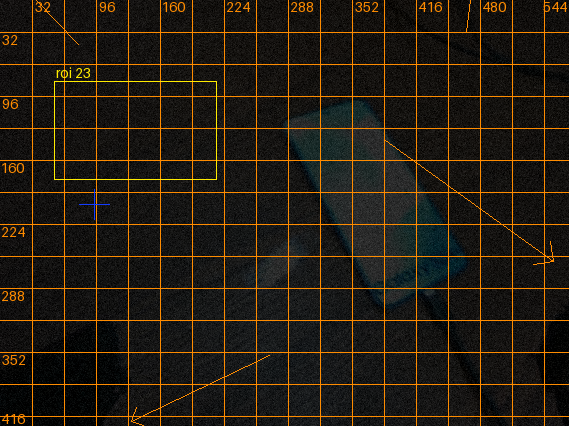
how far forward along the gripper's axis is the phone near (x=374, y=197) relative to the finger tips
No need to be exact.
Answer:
20 centimetres
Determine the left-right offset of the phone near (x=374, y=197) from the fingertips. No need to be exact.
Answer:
right: 4 centimetres
